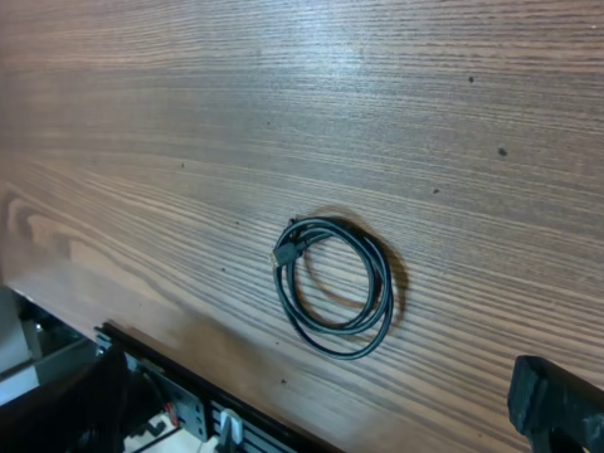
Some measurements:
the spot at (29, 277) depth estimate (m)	0.760
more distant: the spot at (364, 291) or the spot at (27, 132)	spot at (27, 132)
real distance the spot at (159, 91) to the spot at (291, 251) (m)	0.206
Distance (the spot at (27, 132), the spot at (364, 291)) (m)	0.544
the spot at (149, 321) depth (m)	0.540
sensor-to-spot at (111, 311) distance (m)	0.599
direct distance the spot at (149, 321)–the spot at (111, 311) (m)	0.095
